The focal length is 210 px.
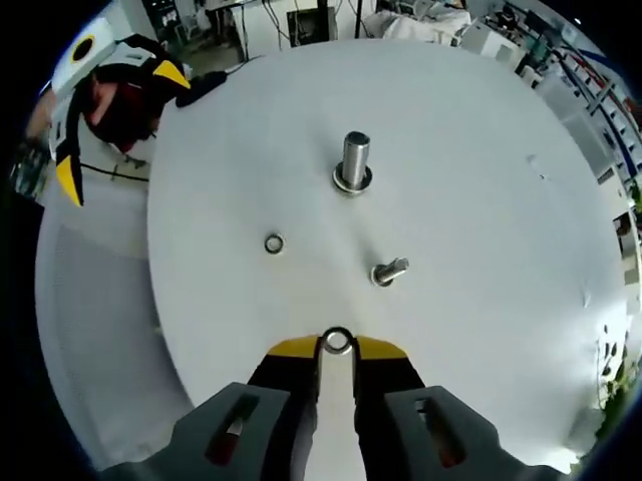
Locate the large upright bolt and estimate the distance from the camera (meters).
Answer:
(353,160), 0.154 meters

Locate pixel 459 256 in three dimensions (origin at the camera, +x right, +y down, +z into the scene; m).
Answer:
(0.131, 0.010, 0.183)

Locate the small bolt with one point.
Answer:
[389,271]

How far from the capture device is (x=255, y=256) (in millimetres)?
187

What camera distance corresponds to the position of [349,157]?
0.152 meters

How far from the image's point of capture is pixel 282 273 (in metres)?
0.182

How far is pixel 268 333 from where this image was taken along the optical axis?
0.552 feet

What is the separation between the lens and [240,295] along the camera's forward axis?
0.583 ft

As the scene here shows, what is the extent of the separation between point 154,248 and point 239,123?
19.4 cm

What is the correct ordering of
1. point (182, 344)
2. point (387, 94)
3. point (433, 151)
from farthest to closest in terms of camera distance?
point (387, 94) > point (433, 151) > point (182, 344)

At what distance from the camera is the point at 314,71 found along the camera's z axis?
0.271 m

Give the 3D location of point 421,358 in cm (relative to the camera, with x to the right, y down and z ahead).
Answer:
(8.4, 10.1, 15.9)

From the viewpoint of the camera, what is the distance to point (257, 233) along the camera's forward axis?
0.193m

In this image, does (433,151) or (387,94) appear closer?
(433,151)

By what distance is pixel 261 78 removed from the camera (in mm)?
271

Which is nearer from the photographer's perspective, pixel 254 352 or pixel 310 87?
pixel 254 352

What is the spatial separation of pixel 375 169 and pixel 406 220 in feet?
0.208

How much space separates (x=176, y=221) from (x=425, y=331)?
285 millimetres

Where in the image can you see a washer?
(337, 341)

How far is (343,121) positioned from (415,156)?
0.097m
